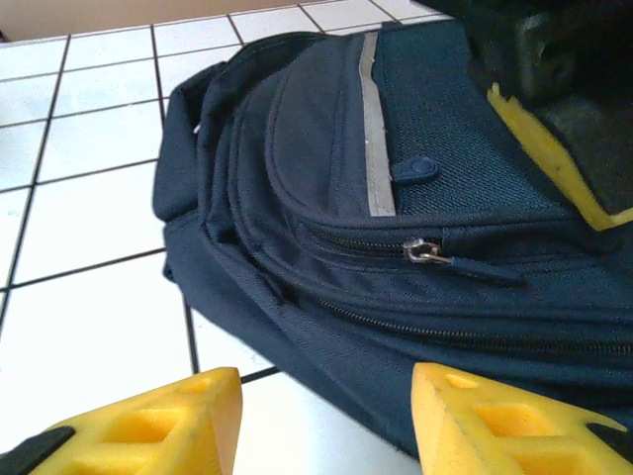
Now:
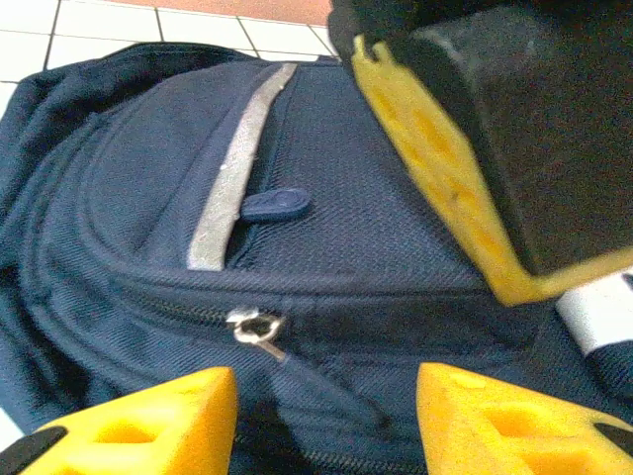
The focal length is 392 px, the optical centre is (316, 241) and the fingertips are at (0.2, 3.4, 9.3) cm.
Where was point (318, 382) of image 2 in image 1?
[479, 268]
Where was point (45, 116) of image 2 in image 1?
[208, 121]
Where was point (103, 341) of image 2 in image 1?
[306, 271]
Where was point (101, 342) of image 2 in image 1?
[305, 272]
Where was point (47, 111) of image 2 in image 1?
[208, 116]
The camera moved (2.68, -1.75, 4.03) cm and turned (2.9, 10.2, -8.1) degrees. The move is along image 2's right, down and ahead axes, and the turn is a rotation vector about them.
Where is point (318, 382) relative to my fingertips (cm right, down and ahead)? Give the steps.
In image 1: (479, 268)
Lens distortion: small
Without the rotation = (479, 268) rotated by (-2.9, -10.2, 8.1) degrees = (397, 303)
Shift in x = 397 - 318 = 79 px
Pixels from centre = 397 - 316 = 81 px
Depth = (focal length · move right - pixels from centre · move ahead) / shift = (392 · 2.68 - 81 · 4.03) / 79 = (1050.56 - 326.43) / 79 = 724.13 / 79 = 9.2 cm
Right of the camera = (x - centre x) · depth / focal length = (318 - 316) · 9.2 / 392 = 0.0 cm
Down from the camera = (y - centre y) · depth / focal length = (382 - 241) · 9.2 / 392 = 3.3 cm
From the fingertips = (right, down, depth) - fingertips = (0.0, 3.3, 9.2) - (0.2, 3.4, 9.3) = (-0.2, -0.1, -0.1) cm
Between the fingers? yes
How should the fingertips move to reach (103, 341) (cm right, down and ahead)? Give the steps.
In image 1: (306, 271)
Lens distortion: small
Without the rotation = (306, 271) rotated by (-2.9, -10.2, 8.1) degrees = (229, 285)
Shift in x = 229 - 103 = 126 px
Pixels from centre = 229 - 316 = -87 px
Depth = (focal length · move right - pixels from centre · move ahead) / shift = (392 · 2.68 - (-87) · 4.03) / 126 = (1050.56 - (-350.61)) / 126 = 1401.17 / 126 = 11.1 cm
Right of the camera = (x - centre x) · depth / focal length = (103 - 316) · 11.1 / 392 = -6.0 cm
Down from the camera = (y - centre y) · depth / focal length = (341 - 241) · 11.1 / 392 = 2.8 cm
From the fingertips = (right, down, depth) - fingertips = (-6.0, 2.8, 11.1) - (0.2, 3.4, 9.3) = (-6.2, -0.6, 1.8) cm
Between the fingers? no
